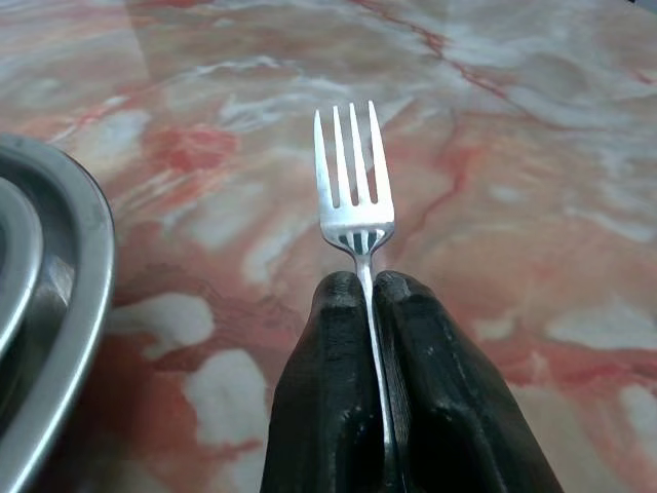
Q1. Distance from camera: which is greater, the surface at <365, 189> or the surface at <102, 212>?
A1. Farther: the surface at <365, 189>

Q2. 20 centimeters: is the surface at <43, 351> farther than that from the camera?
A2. No.

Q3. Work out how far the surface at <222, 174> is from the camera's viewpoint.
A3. The surface at <222, 174> sits about 19.4 centimeters away.

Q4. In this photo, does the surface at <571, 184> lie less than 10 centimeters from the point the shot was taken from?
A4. No.

